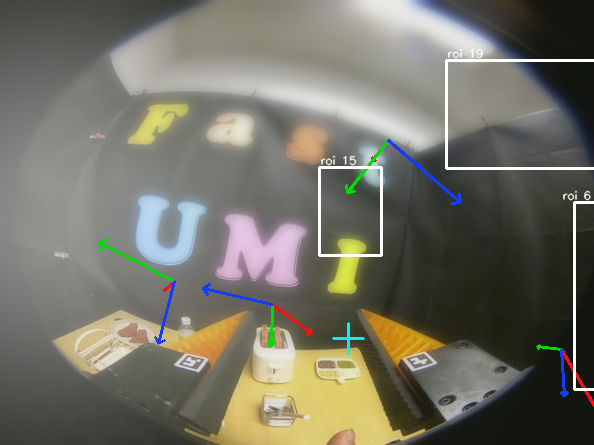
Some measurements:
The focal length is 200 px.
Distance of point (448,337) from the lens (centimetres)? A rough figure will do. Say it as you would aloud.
Fifty-six centimetres
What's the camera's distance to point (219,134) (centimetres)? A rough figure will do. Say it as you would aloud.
Eighty-five centimetres
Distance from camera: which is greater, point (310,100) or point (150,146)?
Point (310,100)
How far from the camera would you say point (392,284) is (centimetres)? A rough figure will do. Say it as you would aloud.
Ninety-seven centimetres
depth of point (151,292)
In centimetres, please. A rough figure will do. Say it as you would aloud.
Sixty-five centimetres
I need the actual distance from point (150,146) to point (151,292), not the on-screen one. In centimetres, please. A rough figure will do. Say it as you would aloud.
Seventy-eight centimetres
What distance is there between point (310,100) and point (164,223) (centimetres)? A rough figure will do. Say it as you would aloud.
One hundred twenty-five centimetres
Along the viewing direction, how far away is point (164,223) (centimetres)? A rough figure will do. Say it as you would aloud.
Seventy-one centimetres
